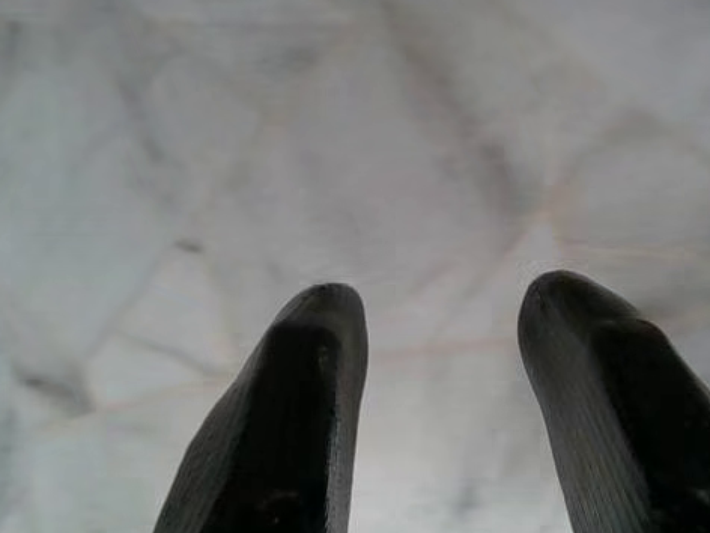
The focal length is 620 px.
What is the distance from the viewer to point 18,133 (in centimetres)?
84.2

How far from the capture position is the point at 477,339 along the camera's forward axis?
65.3 cm

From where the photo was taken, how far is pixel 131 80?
81.1cm

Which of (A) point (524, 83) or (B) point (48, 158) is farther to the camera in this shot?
(B) point (48, 158)

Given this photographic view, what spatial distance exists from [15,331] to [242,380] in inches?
34.46

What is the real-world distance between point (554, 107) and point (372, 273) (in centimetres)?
28.3

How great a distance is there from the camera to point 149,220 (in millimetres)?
795

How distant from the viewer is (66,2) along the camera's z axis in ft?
2.736

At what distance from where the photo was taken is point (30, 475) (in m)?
0.815

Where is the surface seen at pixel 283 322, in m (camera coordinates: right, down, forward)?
(-0.009, 0.007, 0.079)

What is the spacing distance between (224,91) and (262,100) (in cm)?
5.2

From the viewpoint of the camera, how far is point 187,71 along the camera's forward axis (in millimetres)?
797

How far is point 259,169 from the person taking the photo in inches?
30.17

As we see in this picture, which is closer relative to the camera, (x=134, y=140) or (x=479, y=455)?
(x=479, y=455)

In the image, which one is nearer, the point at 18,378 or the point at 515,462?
the point at 515,462

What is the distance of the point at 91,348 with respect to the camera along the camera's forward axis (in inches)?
31.63

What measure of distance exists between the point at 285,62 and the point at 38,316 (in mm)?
458

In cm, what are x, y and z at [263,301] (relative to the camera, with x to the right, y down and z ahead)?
(-10.6, 4.2, 73.8)

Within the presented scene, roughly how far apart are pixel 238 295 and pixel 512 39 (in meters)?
0.452

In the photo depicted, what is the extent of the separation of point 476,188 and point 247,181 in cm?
28.3

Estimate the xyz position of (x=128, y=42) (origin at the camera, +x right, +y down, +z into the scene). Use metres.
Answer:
(-0.292, -0.290, 0.814)
